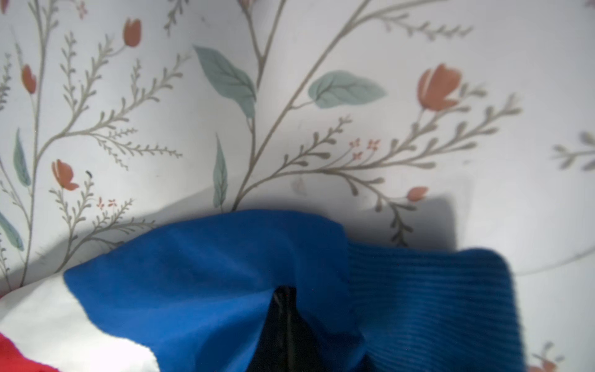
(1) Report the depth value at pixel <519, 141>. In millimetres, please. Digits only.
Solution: 59
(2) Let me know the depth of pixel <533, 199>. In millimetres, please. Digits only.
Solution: 63
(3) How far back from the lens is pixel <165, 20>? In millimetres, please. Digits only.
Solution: 72
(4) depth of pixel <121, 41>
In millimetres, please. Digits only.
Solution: 77
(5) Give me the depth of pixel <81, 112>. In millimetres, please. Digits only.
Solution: 90
